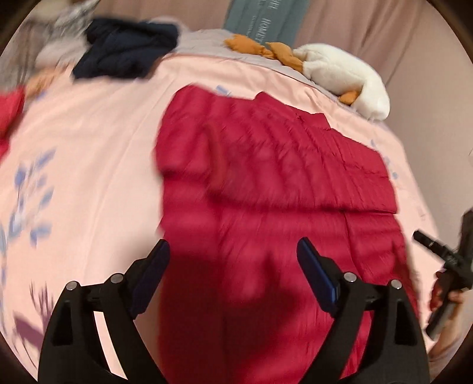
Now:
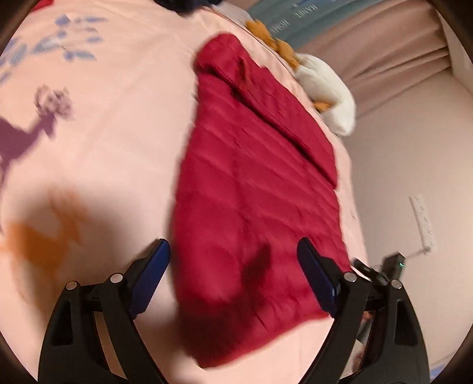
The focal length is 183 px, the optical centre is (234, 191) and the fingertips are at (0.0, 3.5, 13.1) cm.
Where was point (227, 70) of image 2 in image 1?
[192, 158]
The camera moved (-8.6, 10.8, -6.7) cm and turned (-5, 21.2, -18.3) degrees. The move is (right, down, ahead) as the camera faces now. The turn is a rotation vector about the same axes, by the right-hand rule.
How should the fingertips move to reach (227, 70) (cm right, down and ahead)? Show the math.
Same point in image 1: (192, 158)
Lens distortion: significant, but it mostly cancels in the depth
With the camera's turn undone = (192, 158) rotated by (5, -21.2, 18.3) degrees = (128, 108)
Shift in x = 128 − 227 = -99 px
Pixels from centre = 128 − 234 = -106 px
Depth = (focal length × move right − pixels from centre × move ahead) / shift = (183 × (-8.6) − (-106) × (-6.7)) / (-99) = (-1573.8 − 710.2) / (-99) = -2284 / (-99) = 23.1 cm
Right of the camera ≈ -1.1 cm
Down from the camera ≈ -18.4 cm
From the fingertips = (right, down, depth) − fingertips = (-1.1, -18.4, 23.1) − (0.0, 3.5, 13.1) = (-1.1, -21.9, 10.0) cm
Between the fingers? no
